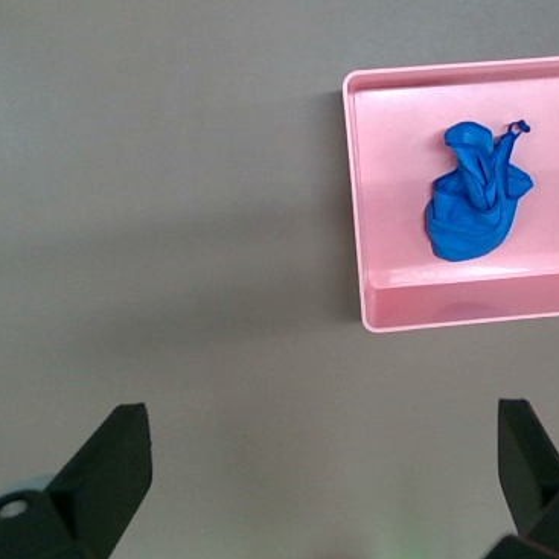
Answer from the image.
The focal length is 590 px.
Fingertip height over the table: 47 centimeters
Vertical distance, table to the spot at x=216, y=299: 0 centimeters
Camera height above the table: 62 centimeters
